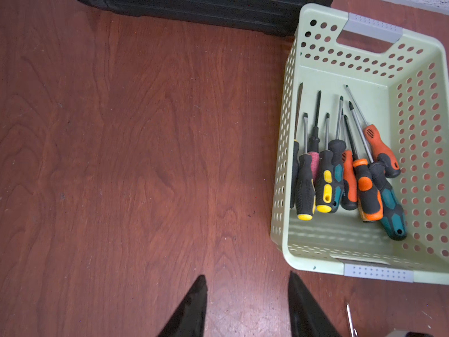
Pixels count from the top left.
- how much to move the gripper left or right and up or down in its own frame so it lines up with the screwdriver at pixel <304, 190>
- 6.9 centimetres to the right, 3.9 centimetres down
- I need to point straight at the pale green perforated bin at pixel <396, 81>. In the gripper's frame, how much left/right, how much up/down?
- 25.3 centimetres to the right, 7.1 centimetres up
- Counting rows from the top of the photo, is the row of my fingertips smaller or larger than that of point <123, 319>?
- smaller
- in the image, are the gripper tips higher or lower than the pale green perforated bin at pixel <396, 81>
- lower
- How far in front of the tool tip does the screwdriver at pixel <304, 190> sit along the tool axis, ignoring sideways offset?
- 13.9 centimetres
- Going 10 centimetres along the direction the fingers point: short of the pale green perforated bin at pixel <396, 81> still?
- yes
